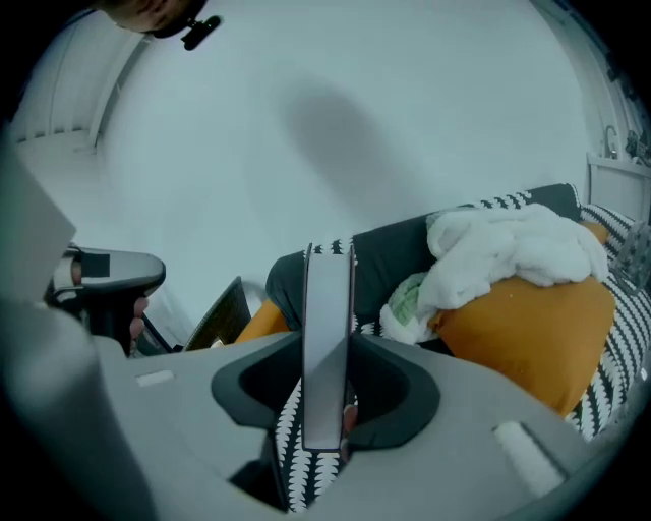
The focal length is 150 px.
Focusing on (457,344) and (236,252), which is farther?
(236,252)

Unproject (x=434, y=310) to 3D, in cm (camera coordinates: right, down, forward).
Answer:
(25.2, 12.9, 31.4)

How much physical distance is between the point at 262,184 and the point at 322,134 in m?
0.26

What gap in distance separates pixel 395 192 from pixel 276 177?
15.37 inches

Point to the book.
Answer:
[329,314]

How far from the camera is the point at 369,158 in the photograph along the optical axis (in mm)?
406

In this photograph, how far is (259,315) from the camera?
468 millimetres

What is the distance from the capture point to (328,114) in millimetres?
366

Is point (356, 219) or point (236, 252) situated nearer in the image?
point (356, 219)

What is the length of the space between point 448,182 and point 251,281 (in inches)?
34.05

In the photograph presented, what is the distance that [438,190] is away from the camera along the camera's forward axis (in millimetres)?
406

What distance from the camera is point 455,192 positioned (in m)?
0.40

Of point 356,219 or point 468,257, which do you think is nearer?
point 468,257

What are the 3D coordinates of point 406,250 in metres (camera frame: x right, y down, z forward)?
(0.226, -0.018, 0.423)

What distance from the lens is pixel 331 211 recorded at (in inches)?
19.36

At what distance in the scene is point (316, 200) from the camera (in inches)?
19.09

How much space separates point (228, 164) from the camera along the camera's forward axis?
1.531 feet

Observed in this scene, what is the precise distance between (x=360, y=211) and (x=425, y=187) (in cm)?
22.2
